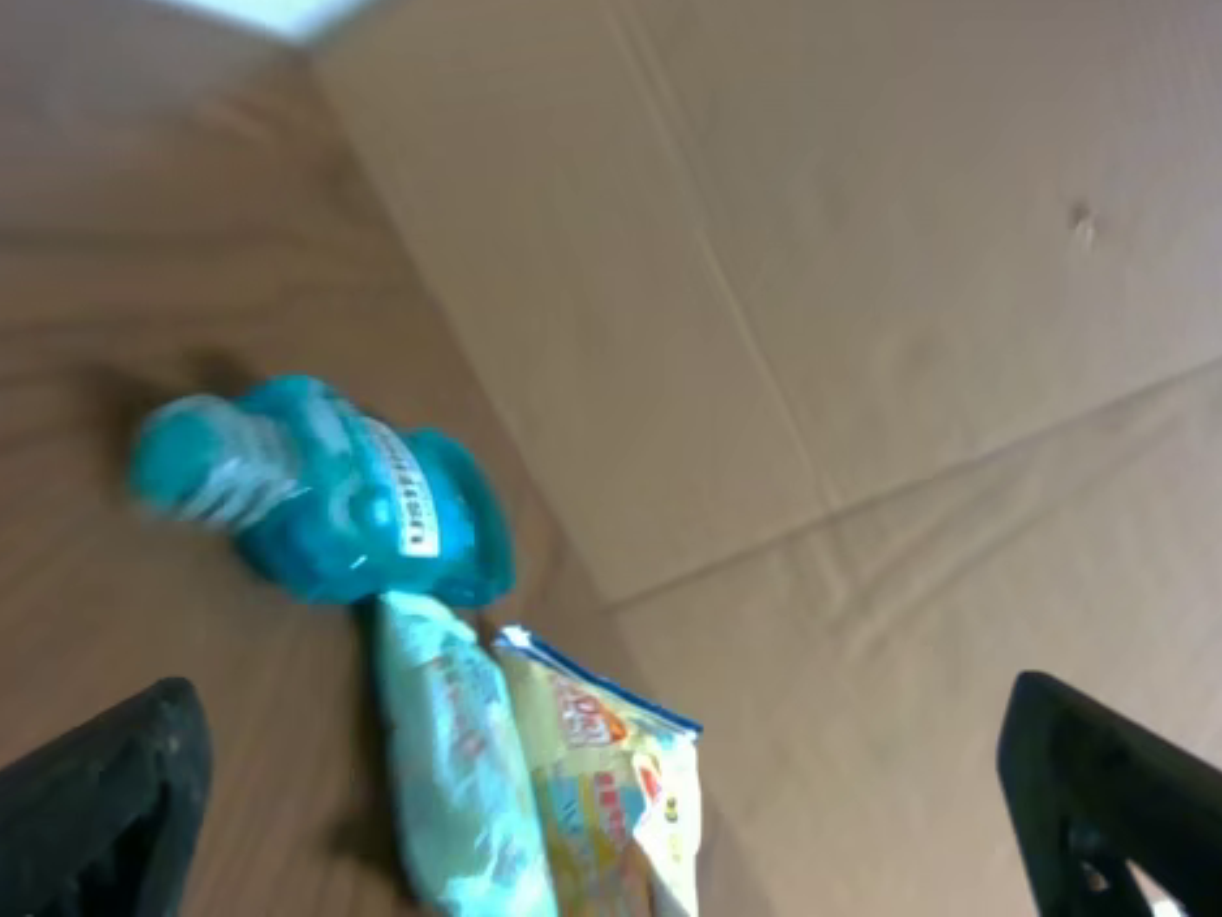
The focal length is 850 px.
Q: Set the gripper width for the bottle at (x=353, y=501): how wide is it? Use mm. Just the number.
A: 65
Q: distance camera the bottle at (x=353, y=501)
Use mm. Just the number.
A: 272
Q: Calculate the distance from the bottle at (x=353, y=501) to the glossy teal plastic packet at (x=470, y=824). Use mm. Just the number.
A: 108
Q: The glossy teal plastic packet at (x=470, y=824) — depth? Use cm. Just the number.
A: 26.2
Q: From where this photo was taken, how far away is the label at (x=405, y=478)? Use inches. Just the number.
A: 11.6
